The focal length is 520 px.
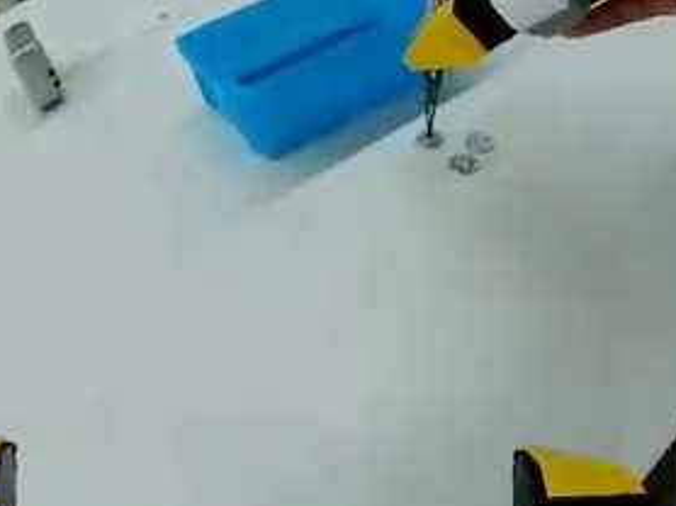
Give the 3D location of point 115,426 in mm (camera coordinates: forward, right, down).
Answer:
(202, -95, 79)

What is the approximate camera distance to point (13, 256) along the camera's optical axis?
28.8 cm

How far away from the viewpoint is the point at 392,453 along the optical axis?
180mm

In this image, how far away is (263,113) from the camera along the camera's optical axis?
27.3 centimetres

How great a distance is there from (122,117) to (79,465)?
283 millimetres

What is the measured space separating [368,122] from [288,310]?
0.140m

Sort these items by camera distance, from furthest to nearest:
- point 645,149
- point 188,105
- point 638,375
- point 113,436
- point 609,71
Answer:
point 188,105, point 609,71, point 645,149, point 113,436, point 638,375

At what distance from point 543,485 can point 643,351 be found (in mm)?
126

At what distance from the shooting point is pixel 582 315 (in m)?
0.202

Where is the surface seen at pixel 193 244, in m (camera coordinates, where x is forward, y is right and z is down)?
(0.268, -0.077, -0.004)

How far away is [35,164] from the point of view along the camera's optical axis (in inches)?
14.09

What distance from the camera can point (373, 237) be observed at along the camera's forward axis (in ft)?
0.823

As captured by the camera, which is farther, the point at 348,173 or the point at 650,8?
the point at 348,173

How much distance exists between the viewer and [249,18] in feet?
1.138

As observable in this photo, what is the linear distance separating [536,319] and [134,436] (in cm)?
17.6

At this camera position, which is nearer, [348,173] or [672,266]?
[672,266]

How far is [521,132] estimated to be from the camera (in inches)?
11.12

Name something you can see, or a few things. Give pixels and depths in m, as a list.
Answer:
- tweezers (434, 91): 0.262 m
